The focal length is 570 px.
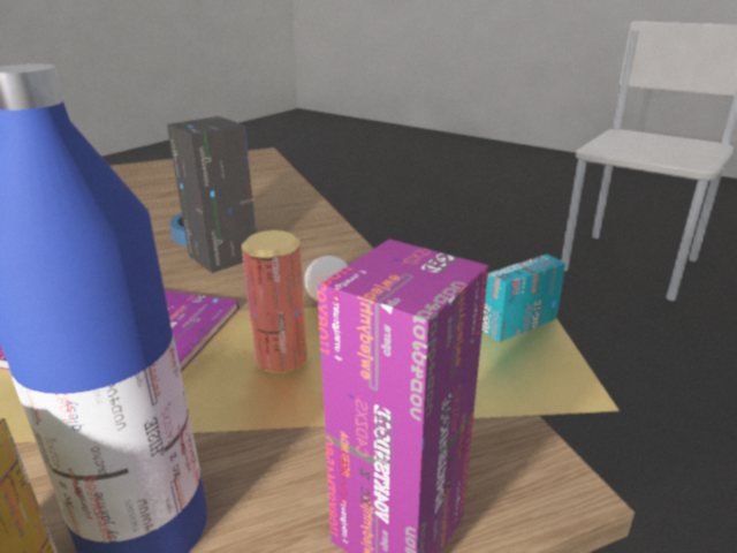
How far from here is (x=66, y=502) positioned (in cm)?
34.6

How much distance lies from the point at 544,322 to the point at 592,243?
1931mm

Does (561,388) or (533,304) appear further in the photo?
(533,304)

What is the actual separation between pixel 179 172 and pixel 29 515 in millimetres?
508

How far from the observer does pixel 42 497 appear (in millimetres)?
435

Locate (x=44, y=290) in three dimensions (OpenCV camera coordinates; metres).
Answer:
(-0.154, 0.007, 0.272)

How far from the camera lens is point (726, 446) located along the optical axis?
4.511 ft

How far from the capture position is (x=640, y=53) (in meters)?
2.107

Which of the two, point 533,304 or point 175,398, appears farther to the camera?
point 533,304

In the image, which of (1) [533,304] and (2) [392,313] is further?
(1) [533,304]

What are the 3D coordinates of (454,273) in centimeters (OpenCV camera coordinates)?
(4.7, -0.2, 31.2)

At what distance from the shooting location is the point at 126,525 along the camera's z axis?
35.0 centimetres

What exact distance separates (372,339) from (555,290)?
0.390 meters

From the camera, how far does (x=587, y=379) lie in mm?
556

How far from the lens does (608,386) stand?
1577 millimetres

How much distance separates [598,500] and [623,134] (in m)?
2.067

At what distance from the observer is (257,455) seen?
47.1 centimetres
